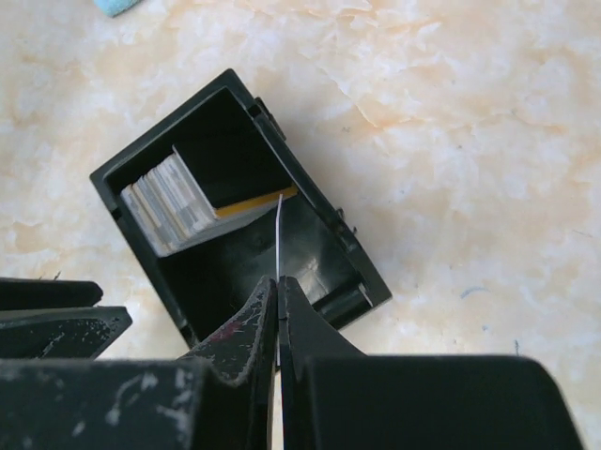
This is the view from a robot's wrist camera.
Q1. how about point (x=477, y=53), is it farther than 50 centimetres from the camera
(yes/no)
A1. No

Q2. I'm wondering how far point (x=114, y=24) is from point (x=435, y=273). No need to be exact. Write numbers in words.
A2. Thirty-five centimetres

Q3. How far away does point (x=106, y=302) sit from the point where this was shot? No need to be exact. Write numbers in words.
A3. Thirty-four centimetres

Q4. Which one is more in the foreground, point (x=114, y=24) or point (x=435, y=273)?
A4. Point (x=435, y=273)

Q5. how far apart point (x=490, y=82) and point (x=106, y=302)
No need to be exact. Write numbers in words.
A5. Thirty-six centimetres

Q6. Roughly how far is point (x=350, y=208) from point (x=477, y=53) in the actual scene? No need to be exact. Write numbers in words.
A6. Fifteen centimetres

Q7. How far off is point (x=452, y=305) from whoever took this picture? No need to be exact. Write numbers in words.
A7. Thirty centimetres

